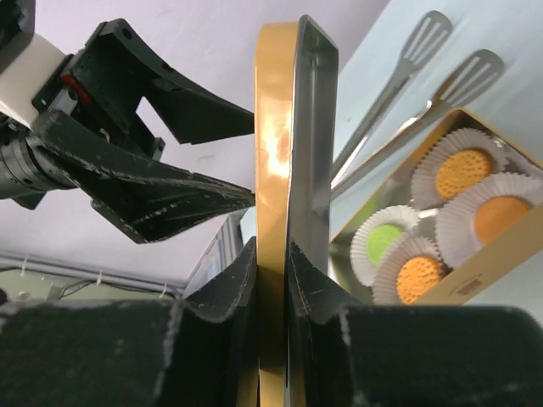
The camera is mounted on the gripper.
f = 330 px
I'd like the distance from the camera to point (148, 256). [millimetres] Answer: 816 mm
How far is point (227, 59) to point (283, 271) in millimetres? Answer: 516 mm
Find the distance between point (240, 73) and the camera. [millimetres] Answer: 564 mm
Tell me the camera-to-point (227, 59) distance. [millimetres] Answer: 546 mm
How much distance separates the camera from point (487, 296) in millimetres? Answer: 260 mm
